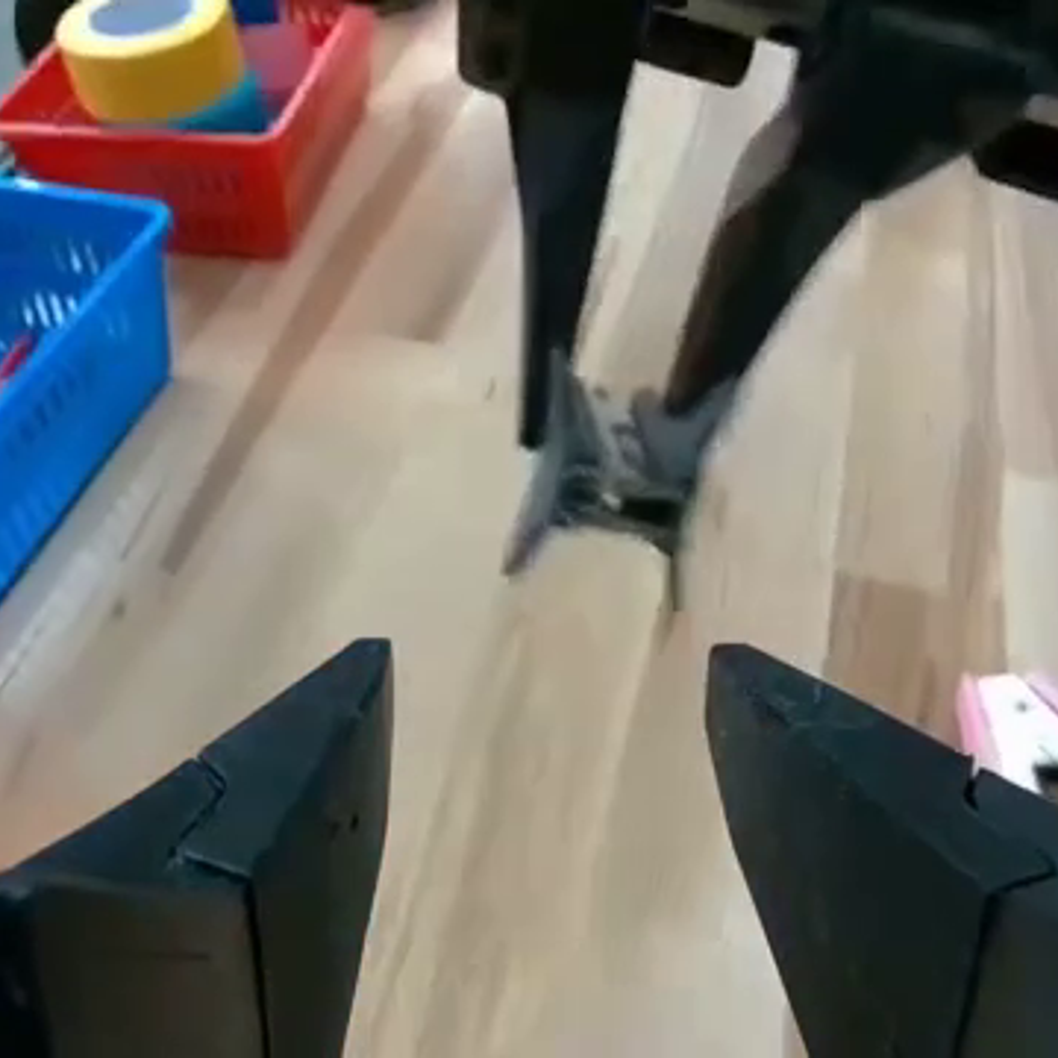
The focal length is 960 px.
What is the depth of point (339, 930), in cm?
8.2
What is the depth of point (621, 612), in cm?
25.8
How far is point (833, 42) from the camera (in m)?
0.15
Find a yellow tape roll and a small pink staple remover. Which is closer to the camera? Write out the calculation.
Yellow tape roll: at (151, 48), depth ≈ 31.9 cm
Small pink staple remover: at (1033, 736), depth ≈ 21.5 cm
Depths: 21.5 < 31.9
Answer: small pink staple remover
